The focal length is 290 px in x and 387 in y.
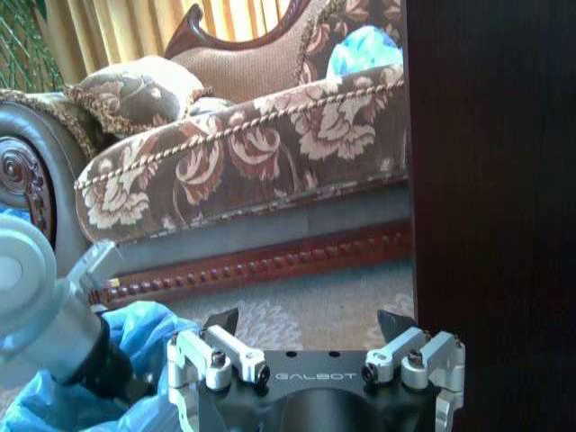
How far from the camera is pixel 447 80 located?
41.4 cm

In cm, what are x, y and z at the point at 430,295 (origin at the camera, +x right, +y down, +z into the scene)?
(23.2, 9.2, 48.7)

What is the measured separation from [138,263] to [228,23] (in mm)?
1810

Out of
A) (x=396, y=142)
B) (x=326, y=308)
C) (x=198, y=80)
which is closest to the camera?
(x=396, y=142)

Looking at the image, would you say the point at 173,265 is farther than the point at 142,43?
No

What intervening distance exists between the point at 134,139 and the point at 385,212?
2.395ft

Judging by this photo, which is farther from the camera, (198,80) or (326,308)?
(198,80)

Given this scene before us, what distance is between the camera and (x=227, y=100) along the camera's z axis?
1.538 metres

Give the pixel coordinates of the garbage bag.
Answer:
(144, 336)

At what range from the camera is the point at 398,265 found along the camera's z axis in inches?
38.08

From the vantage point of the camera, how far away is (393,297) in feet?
2.770

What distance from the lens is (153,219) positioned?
78.8 centimetres

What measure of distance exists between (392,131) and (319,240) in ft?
1.005

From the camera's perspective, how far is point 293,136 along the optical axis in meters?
0.726

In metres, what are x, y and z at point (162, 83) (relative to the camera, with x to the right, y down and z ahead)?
(-0.456, -0.368, 1.025)

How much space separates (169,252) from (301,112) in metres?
0.520

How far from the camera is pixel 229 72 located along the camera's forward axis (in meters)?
1.559

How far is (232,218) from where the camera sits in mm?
788
